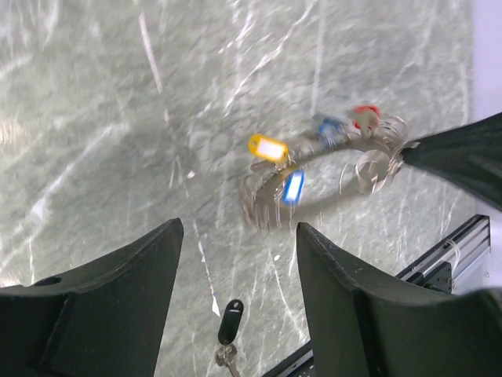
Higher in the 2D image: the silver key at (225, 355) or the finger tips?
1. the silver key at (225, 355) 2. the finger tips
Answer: 2
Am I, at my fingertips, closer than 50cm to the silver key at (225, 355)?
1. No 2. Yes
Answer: 2
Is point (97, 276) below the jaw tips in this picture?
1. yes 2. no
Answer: 1
